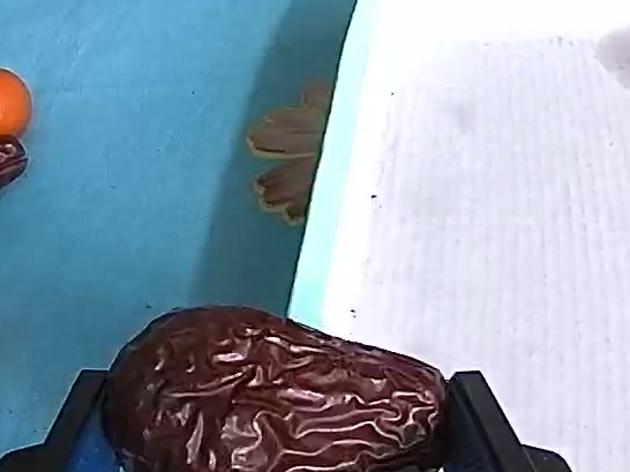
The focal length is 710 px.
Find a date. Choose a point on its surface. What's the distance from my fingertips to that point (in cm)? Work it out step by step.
Where the fingertips would meet: pixel (279, 400), depth ≈ 12.9 cm
Date: pixel (235, 413), depth ≈ 9.9 cm
Ahead = object depth - fingertip depth = 9.9 - 12.9 = -3.0 cm
Right of the fingertips ≈ -0.7 cm
Down from the fingertips ≈ -0.7 cm
Total distance = sqrt(ahead^2 + right^2 + down^2) = sqrt((-3.0)^2 + (-0.7)^2 + (-0.7)^2) = 3.2 cm
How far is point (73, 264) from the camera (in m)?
0.23
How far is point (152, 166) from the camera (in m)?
0.25
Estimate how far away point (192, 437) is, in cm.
9.7
